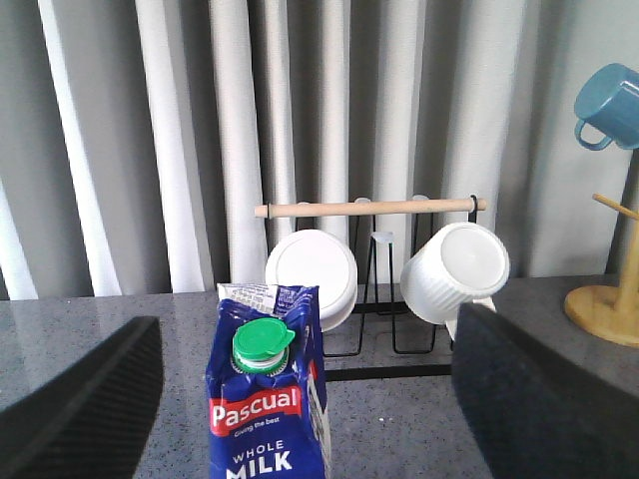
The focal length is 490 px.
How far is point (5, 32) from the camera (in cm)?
57.3
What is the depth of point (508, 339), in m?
0.088
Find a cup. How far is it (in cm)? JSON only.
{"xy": [606, 104], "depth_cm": 51.6}
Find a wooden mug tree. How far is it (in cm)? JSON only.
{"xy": [604, 309], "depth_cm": 62.5}
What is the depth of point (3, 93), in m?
0.589
